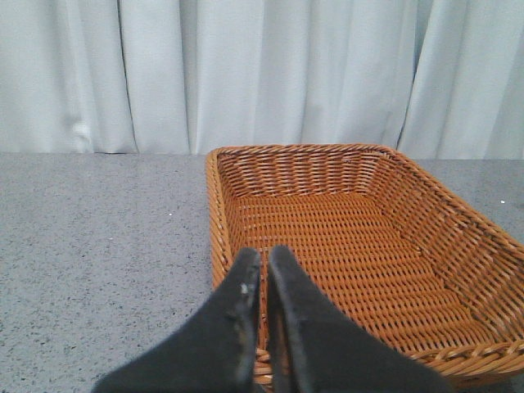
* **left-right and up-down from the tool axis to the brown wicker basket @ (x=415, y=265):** 148 mm to the right, then 138 mm down.
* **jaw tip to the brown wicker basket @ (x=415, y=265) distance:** 307 mm.
